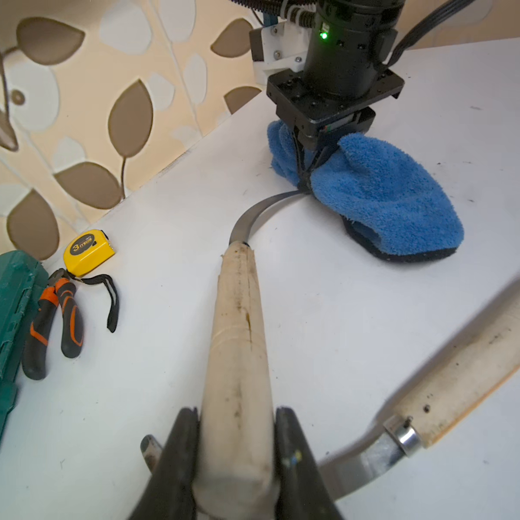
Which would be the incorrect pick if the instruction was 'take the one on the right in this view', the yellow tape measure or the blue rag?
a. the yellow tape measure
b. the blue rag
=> a. the yellow tape measure
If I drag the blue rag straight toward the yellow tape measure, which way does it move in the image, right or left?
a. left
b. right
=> a. left
